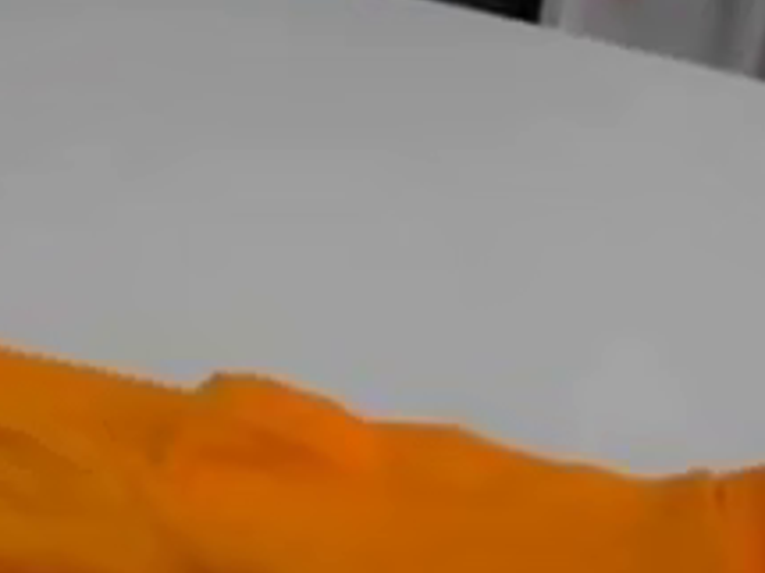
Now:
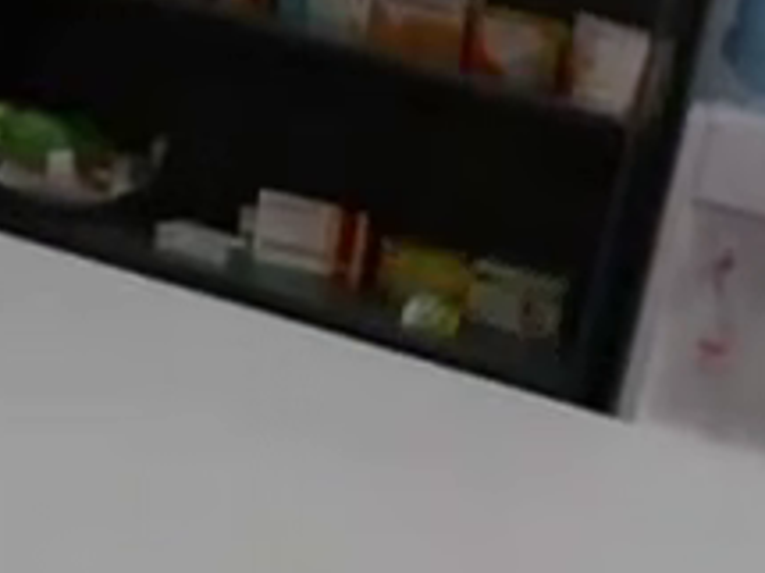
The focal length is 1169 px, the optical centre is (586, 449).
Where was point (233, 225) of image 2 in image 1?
out of view
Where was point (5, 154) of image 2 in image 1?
out of view
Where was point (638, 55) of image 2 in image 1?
out of view
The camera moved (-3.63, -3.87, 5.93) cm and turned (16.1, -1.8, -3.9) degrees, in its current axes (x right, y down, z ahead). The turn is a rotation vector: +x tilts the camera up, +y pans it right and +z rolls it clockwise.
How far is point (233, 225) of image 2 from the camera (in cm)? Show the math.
Same point in image 1: out of view, so can't triangulate
Depth by eye ≈ 199.2 cm
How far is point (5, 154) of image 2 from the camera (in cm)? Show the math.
Same point in image 1: out of view, so can't triangulate
Depth by eye ≈ 178.9 cm
